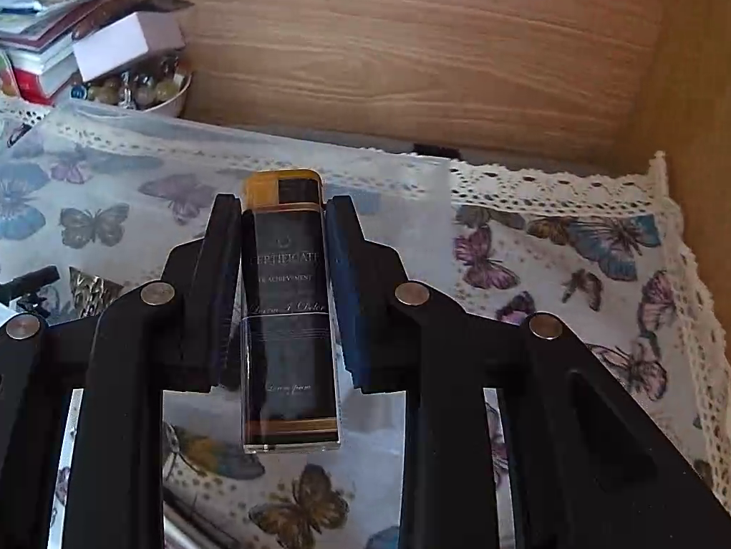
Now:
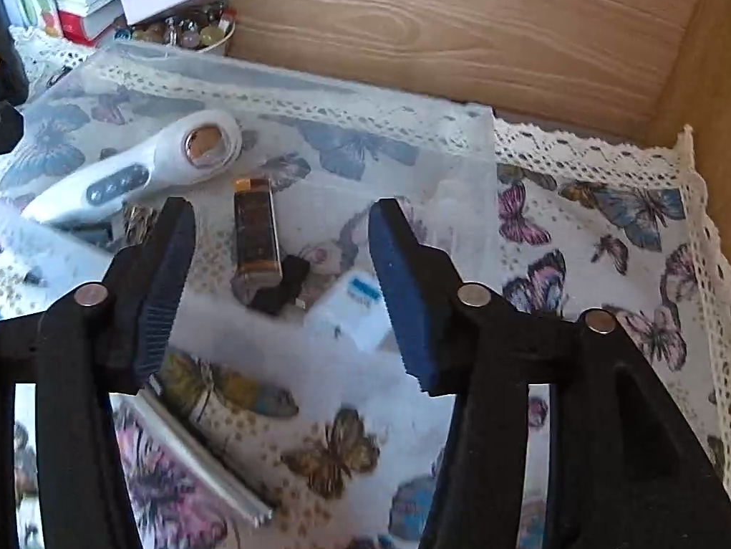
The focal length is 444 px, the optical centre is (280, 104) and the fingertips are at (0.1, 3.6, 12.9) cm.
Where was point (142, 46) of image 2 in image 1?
[96, 107]
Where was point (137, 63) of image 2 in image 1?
[93, 121]
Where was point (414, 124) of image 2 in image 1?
[374, 172]
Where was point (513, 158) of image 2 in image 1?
[478, 199]
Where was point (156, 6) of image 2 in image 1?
[111, 61]
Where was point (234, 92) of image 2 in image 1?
[191, 148]
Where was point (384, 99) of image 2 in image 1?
[341, 151]
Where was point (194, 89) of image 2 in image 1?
[151, 147]
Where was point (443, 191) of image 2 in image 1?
[406, 241]
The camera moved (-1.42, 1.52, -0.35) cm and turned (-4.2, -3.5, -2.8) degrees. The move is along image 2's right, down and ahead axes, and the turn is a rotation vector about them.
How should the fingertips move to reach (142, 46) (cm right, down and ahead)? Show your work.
Same point in image 1: (96, 107)
Lens distortion: too large to triangulate
Depth by eye ≈ 29.2 cm
Right of the camera ≈ -9.4 cm
Down from the camera ≈ -3.9 cm
Offset = (right, down, depth) - fingertips = (-9.4, -3.9, 29.2) - (0.1, 3.6, 12.9) = (-9.5, -7.5, 16.3) cm
Between the fingers? no
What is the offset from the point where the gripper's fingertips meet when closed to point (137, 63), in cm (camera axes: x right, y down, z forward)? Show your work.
Same point in image 1: (93, 121)
Lens distortion: too large to triangulate
Depth by eye ≈ 33.9 cm
Right of the camera ≈ -11.4 cm
Down from the camera ≈ -3.2 cm
Offset = (right, down, depth) - fingertips = (-11.4, -3.2, 33.9) - (0.1, 3.6, 12.9) = (-11.5, -6.8, 21.0) cm
Between the fingers? no
